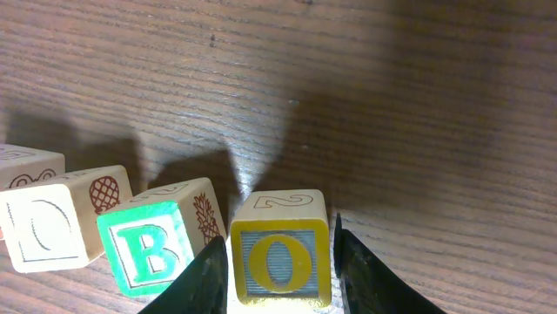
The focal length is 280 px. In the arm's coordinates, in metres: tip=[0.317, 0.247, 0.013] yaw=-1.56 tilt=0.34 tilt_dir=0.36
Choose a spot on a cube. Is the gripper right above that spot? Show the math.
Cube: at (279, 228)
Where the gripper would land: (275, 259)
Error right in the picture ~ 0.003 m
Error up in the picture ~ 0.015 m
Picture right, in the arm's axes = (cos(yaw), sin(yaw)) = (cos(-1.56), sin(-1.56)) = (0.011, -1.000)
Picture up, in the arm's axes = (-sin(yaw), cos(yaw)) = (1.000, 0.011)
Move = error right * picture right + error up * picture up = 0.003 * (0.011, -1.000) + 0.015 * (1.000, 0.011) = (0.015, -0.003) m
Goal = tip + move = (0.317, 0.247) + (0.015, -0.003) = (0.332, 0.244) m
Distance to move = sqrt(0.015**2 + (-0.003)**2) = 0.015 m
Lined up (within 0.02 m)? 0.015 < 0.02, so yes
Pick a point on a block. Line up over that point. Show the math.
Block: at (159, 228)
Where the gripper would land: (275, 259)
Error right in the picture ~ -0.036 m
Error up in the picture ~ 0.012 m
Picture right, in the arm's axes = (cos(yaw), sin(yaw)) = (cos(-1.56), sin(-1.56)) = (0.011, -1.000)
Picture up, in the arm's axes = (-sin(yaw), cos(yaw)) = (1.000, 0.011)
Move = error right * picture right + error up * picture up = -0.036 * (0.011, -1.000) + 0.012 * (1.000, 0.011) = (0.012, 0.036) m
Goal = tip + move = (0.317, 0.247) + (0.012, 0.036) = (0.329, 0.283) m
Distance to move = sqrt(0.012**2 + 0.036**2) = 0.038 m
Already lined up (within 0.02 m)? 0.038 >= 0.02, so no
